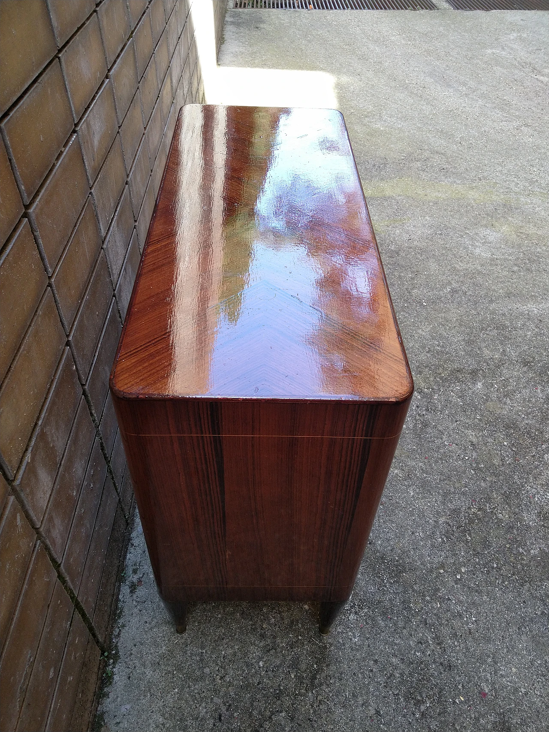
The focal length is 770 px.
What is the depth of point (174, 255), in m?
1.600
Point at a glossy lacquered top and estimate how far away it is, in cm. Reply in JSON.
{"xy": [260, 267], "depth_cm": 157.7}
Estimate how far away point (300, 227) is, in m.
1.706
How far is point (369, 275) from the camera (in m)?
1.574
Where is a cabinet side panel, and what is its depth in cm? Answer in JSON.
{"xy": [179, 504], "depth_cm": 148.3}
